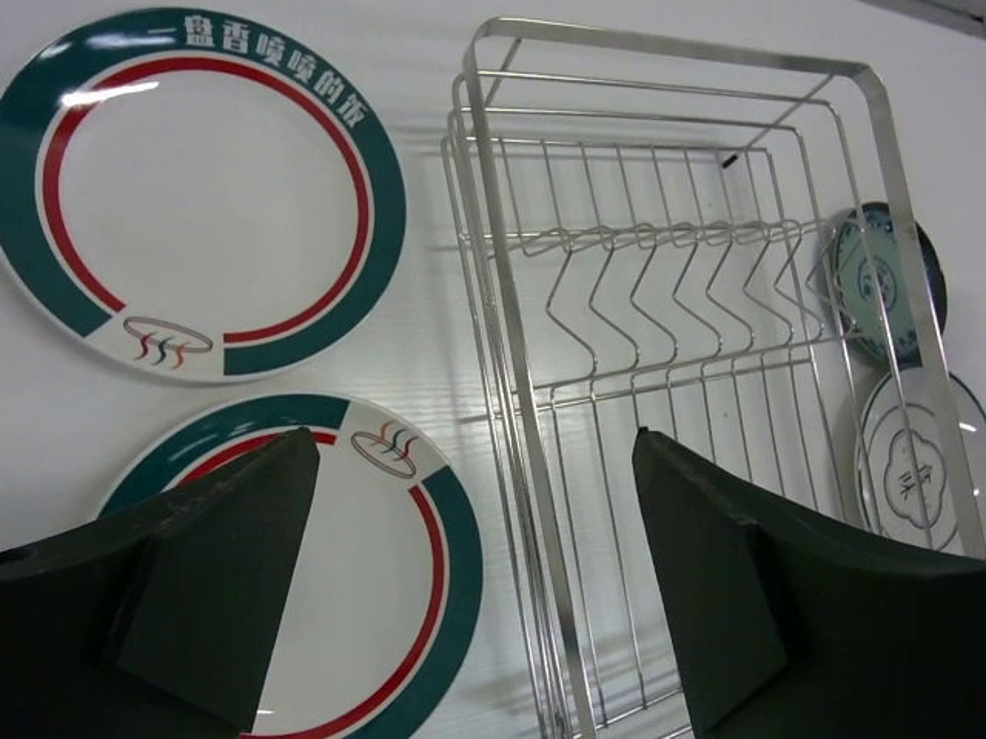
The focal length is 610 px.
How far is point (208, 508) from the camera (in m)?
0.096
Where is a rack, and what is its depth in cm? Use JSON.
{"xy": [649, 216], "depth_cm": 44.8}
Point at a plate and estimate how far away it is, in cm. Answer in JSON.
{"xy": [204, 208], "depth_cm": 32.1}
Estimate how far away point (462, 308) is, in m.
0.380
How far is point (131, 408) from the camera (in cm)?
29.9
